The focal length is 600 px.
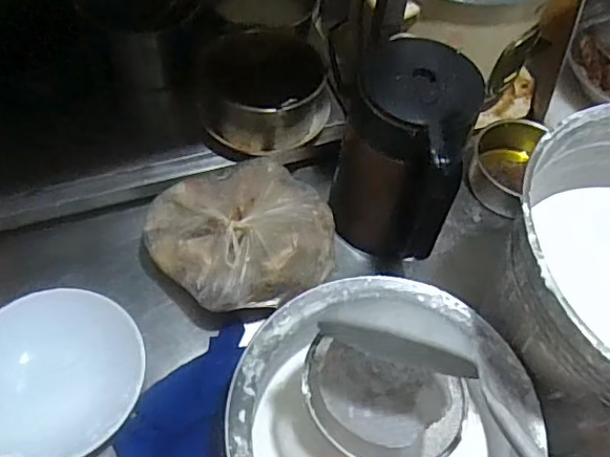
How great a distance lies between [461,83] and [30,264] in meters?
0.546

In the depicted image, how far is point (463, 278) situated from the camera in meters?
0.806

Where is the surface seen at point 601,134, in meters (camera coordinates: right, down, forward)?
(0.289, -0.092, 0.585)

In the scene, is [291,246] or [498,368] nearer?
[498,368]

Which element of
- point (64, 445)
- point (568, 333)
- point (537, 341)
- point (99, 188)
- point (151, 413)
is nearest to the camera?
point (568, 333)

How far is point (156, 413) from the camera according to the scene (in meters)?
0.643

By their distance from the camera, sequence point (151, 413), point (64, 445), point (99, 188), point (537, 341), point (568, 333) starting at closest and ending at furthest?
point (568, 333) → point (537, 341) → point (64, 445) → point (151, 413) → point (99, 188)

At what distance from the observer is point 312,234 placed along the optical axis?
65.2cm

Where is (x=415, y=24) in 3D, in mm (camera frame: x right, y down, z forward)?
(141, -261, 766)

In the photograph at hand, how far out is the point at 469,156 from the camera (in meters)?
0.841

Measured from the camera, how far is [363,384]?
515 millimetres

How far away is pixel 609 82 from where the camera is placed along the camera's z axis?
34.93 inches

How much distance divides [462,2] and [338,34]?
0.242 m

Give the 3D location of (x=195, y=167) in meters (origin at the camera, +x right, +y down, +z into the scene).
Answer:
(-0.142, -0.080, 0.777)

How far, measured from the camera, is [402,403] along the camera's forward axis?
51.0 cm

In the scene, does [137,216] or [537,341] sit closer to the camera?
[537,341]

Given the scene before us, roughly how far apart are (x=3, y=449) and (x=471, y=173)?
65.2 centimetres

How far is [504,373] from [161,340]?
1.241 ft

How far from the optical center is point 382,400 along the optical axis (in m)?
0.509

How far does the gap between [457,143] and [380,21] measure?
17.3 cm

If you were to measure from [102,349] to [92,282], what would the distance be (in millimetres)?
133

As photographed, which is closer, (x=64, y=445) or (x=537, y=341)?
(x=537, y=341)

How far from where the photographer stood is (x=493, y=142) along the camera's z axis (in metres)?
0.876
